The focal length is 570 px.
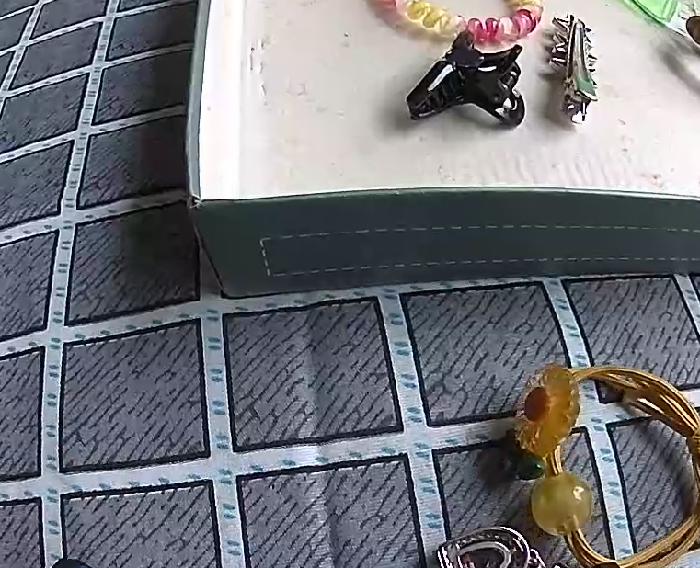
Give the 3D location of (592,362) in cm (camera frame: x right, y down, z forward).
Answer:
(6.0, 1.7, 12.9)

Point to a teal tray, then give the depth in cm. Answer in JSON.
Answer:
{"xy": [514, 243], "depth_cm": 12.6}

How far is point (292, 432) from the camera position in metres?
0.120

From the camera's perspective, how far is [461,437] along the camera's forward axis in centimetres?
12.0

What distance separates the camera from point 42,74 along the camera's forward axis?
0.196 m

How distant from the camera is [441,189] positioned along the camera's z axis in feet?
0.358

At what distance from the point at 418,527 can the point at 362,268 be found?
5.9 cm

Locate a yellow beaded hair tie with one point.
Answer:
[634, 472]

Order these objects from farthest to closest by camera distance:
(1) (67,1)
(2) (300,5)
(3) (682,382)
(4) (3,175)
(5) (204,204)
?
(1) (67,1), (2) (300,5), (4) (3,175), (3) (682,382), (5) (204,204)

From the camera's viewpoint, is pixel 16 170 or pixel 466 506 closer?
pixel 466 506

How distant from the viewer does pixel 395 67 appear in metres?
0.181

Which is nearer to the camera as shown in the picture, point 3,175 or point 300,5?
point 3,175

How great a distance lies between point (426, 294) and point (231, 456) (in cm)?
6.1

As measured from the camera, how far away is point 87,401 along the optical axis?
0.125 metres

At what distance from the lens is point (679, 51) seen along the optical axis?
199 mm

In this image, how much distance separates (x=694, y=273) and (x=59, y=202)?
0.188 m

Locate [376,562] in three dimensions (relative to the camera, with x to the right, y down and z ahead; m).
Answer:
(0.006, 0.056, 0.105)

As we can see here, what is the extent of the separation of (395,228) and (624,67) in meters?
0.138

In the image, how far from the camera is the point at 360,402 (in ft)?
0.405
